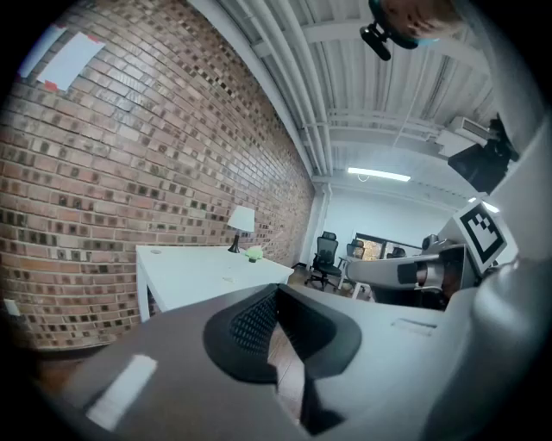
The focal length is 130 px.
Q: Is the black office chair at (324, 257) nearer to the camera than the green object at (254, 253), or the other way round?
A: the green object
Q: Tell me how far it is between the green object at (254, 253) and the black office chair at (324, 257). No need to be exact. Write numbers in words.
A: two hundred twenty-eight centimetres
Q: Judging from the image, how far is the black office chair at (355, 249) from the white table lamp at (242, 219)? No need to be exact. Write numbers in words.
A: three hundred one centimetres
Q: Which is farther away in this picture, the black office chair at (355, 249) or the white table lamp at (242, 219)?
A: the black office chair
